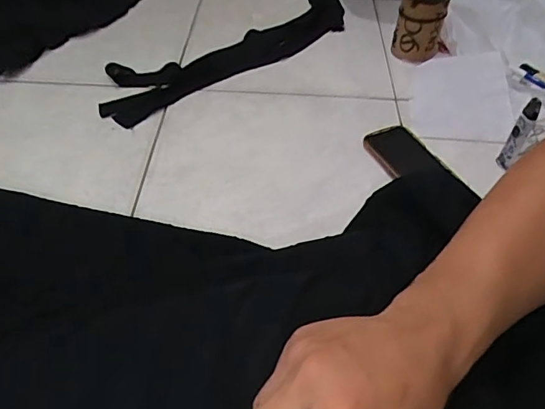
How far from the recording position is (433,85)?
0.864 meters

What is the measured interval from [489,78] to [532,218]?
61.9 centimetres

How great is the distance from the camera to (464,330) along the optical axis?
0.927 feet

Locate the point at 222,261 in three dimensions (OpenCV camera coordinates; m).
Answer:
(-0.064, 0.071, 0.592)

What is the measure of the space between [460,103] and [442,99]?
0.029 m

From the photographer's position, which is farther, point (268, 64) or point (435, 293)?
point (268, 64)

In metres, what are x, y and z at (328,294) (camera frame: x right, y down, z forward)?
(0.071, 0.115, 0.604)

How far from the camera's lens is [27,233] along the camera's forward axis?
61.3cm

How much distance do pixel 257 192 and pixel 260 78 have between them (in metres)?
0.287

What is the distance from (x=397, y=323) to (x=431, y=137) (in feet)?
1.790

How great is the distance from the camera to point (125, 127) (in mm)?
760

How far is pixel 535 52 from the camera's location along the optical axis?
878mm

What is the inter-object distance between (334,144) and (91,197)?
0.372 m

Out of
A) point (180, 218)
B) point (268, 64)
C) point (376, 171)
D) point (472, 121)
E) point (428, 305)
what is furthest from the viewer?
point (268, 64)

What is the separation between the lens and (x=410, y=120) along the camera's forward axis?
80.2cm

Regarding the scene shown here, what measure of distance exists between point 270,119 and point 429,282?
53.7 cm

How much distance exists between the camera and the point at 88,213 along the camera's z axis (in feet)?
2.053

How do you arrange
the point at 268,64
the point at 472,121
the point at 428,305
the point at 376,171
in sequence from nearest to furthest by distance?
the point at 428,305 < the point at 376,171 < the point at 472,121 < the point at 268,64

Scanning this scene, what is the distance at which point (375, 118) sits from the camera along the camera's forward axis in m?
0.795

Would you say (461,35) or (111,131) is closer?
(111,131)

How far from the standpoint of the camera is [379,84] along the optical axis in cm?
86.9

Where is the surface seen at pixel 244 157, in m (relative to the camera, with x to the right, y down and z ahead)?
(-0.043, -0.071, 0.721)
